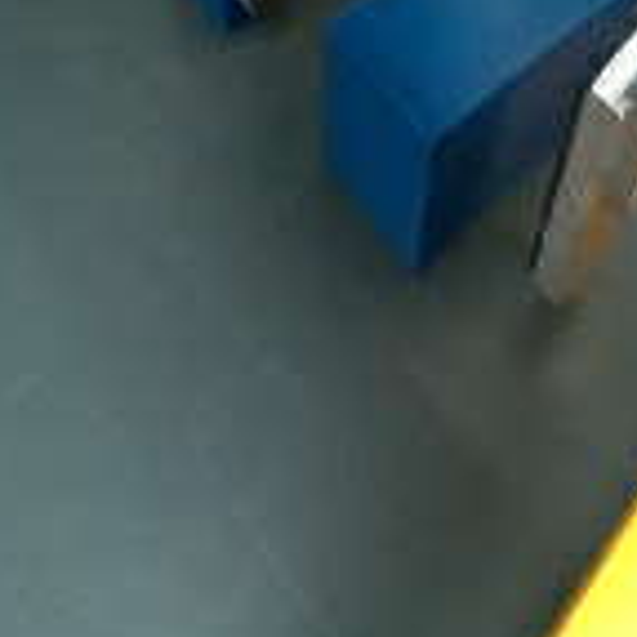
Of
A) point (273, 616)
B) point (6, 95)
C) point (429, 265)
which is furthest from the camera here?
point (6, 95)

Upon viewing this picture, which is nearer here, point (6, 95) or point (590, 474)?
point (590, 474)

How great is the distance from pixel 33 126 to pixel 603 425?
0.426 feet

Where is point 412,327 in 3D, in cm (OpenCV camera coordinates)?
(1.8, 0.1, 13.6)

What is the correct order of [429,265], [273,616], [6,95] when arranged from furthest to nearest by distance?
[6,95], [429,265], [273,616]

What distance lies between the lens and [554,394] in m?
0.130

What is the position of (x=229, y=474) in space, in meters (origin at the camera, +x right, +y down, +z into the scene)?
(-0.015, 0.020, 0.124)

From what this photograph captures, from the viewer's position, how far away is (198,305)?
0.139m

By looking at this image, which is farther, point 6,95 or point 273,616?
point 6,95

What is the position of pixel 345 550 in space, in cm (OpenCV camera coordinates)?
(0.5, 2.9, 11.9)

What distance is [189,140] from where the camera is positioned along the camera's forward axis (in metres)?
0.157

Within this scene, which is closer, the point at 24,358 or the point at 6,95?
the point at 24,358

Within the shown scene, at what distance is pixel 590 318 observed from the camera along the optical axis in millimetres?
137

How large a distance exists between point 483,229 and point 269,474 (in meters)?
0.059

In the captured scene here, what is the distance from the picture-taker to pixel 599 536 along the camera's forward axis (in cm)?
11.9

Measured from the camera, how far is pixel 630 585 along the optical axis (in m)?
0.079

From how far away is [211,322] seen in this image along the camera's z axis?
0.137m

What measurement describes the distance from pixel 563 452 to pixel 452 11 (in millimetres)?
65

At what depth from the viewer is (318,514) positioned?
0.398 feet

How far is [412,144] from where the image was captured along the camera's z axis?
0.121 metres

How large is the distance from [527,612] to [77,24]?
14.3 centimetres

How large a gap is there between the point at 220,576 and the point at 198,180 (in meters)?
0.065

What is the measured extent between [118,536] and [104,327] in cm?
3.2
